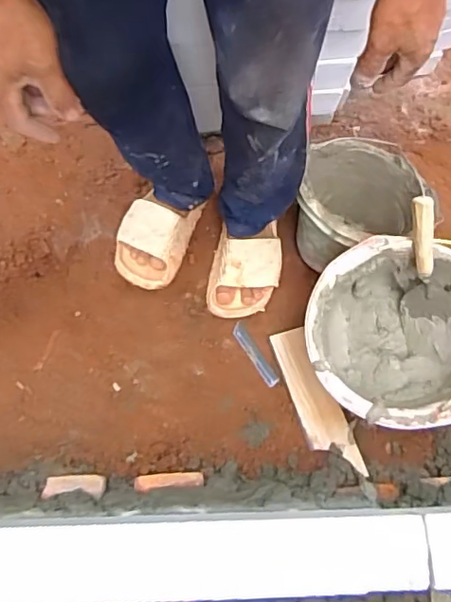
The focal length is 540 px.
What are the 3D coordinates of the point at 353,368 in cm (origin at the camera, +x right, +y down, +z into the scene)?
(21.2, 10.6, 90.7)

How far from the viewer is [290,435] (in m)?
0.943

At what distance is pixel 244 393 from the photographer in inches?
38.22

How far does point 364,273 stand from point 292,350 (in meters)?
0.200

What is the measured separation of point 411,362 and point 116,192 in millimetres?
636

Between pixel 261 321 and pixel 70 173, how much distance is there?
47.0cm

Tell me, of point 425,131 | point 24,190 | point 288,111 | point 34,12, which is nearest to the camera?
point 34,12

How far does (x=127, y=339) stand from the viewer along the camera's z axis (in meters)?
1.016

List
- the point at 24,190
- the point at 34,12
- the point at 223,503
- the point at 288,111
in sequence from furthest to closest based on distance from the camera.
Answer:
the point at 24,190 → the point at 223,503 → the point at 288,111 → the point at 34,12

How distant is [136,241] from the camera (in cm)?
95.3

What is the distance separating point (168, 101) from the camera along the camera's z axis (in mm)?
729

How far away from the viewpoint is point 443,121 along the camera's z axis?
1302 mm

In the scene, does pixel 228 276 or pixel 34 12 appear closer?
pixel 34 12

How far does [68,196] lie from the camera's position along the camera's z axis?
101.9 cm

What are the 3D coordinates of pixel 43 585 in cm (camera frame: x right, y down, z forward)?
(-24.0, 36.9, 78.5)

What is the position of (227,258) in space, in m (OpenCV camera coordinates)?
(0.005, -0.082, 1.001)

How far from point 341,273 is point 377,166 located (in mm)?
291

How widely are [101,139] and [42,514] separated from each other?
69.0cm

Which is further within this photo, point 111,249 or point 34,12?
point 111,249

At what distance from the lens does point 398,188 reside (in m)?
1.022

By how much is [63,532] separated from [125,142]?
0.554 m

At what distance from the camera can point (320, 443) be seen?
0.941m

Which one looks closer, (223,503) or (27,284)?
(223,503)
